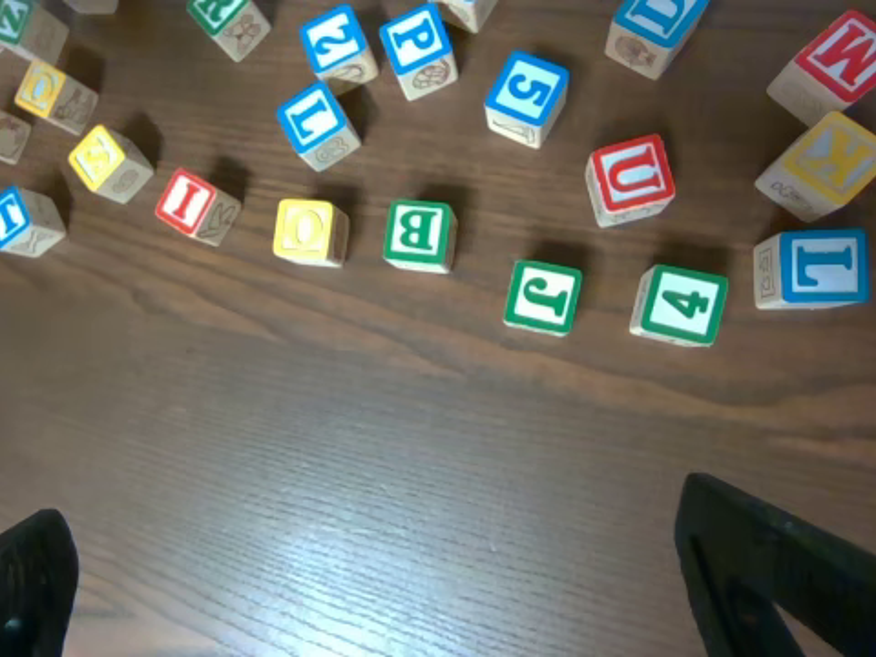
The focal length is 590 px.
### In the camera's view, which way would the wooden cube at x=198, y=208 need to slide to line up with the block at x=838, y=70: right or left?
right

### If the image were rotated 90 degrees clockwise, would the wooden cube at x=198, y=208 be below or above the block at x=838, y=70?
above

